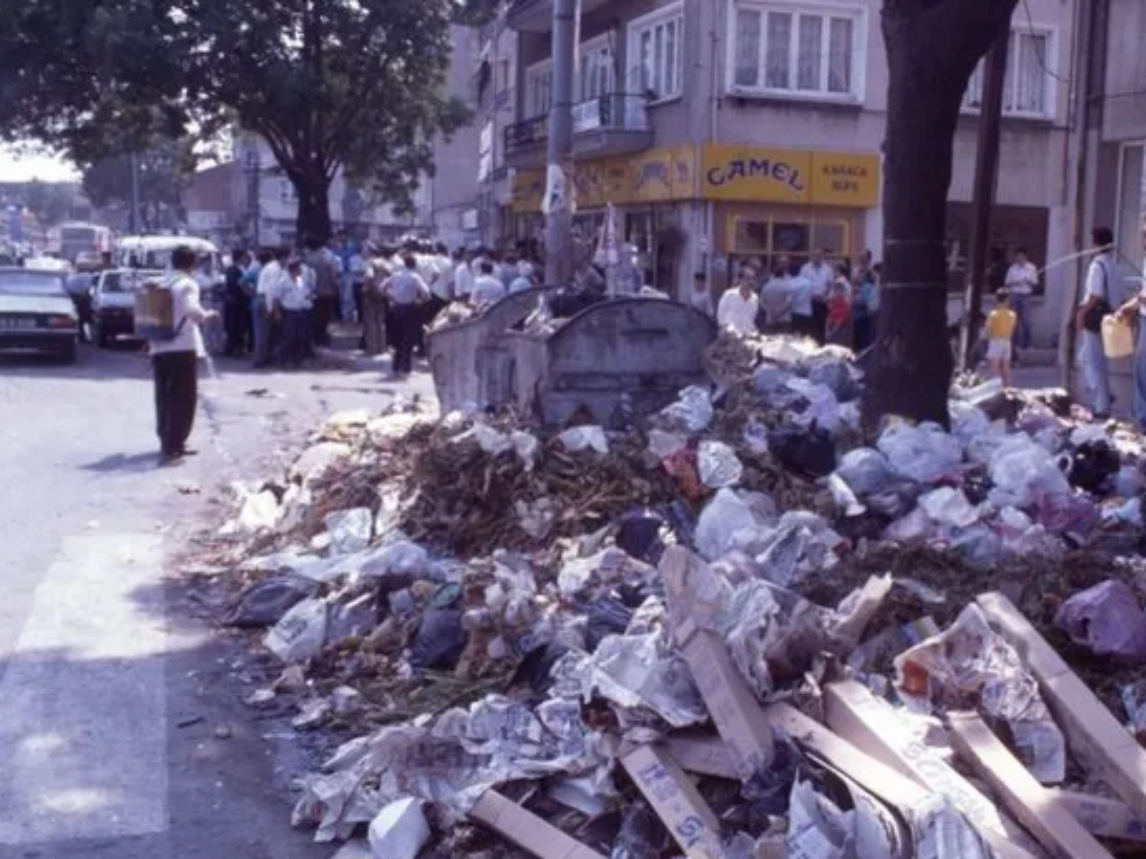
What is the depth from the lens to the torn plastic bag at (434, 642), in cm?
681.6
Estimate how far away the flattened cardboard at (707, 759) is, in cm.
516.0
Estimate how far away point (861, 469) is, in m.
8.328
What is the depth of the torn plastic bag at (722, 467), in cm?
846.1
